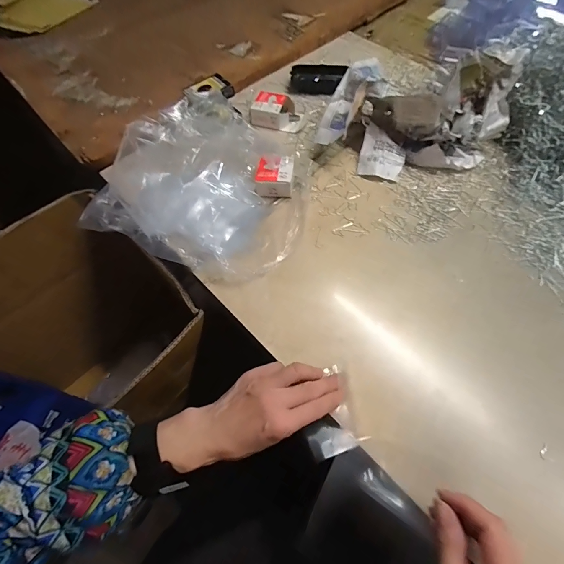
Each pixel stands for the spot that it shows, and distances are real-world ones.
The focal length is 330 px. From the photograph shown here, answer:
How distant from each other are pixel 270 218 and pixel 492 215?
30.6cm

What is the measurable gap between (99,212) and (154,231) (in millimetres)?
104

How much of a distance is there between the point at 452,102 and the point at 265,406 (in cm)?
46.1

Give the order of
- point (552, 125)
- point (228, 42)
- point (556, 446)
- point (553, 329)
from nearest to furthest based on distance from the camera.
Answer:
point (556, 446), point (553, 329), point (552, 125), point (228, 42)

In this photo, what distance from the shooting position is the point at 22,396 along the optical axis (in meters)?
0.60

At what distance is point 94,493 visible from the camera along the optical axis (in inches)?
10.62

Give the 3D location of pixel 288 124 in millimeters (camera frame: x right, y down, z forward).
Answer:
(11, -269, 562)

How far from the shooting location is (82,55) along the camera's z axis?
671 millimetres

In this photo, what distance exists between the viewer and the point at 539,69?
442 mm

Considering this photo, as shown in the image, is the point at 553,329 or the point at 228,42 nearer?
the point at 553,329

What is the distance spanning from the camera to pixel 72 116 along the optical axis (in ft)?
1.88

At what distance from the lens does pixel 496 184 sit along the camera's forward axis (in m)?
0.48

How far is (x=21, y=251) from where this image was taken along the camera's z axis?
0.55 meters

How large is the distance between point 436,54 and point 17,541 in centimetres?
89.7

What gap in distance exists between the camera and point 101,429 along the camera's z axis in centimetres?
29.9

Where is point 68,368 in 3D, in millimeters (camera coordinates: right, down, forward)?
(-525, 213, 811)

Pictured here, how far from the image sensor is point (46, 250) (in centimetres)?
58.9

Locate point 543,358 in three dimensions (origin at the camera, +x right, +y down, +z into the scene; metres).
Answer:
(0.279, 0.081, 0.351)

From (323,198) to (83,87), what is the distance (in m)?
0.50

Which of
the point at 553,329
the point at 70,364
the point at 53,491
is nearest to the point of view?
the point at 53,491

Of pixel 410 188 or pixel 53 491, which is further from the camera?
pixel 410 188

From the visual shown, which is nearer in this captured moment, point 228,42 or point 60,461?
point 60,461

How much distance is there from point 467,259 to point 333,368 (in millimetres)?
227
